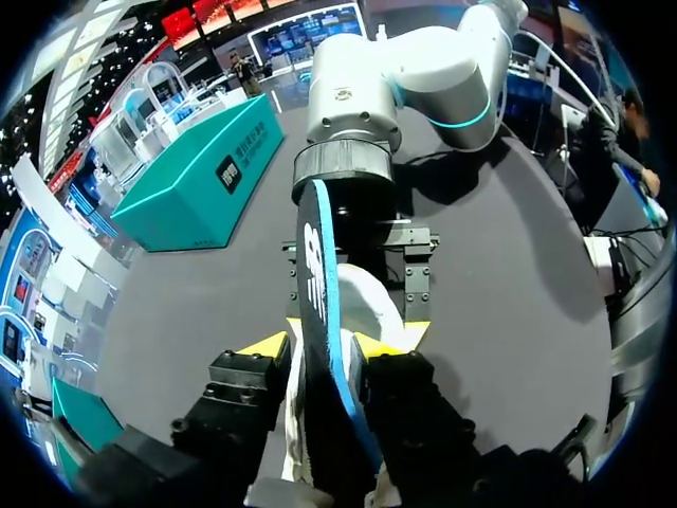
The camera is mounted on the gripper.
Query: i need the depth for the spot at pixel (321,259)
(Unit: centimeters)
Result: 9.3cm.
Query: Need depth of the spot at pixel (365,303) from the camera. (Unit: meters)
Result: 0.139m.
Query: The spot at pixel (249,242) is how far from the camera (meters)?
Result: 0.338m.
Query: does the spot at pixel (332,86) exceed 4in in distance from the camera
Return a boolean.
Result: True
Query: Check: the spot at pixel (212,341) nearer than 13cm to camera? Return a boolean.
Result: False
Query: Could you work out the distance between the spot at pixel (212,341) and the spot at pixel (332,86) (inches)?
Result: 13.1in.
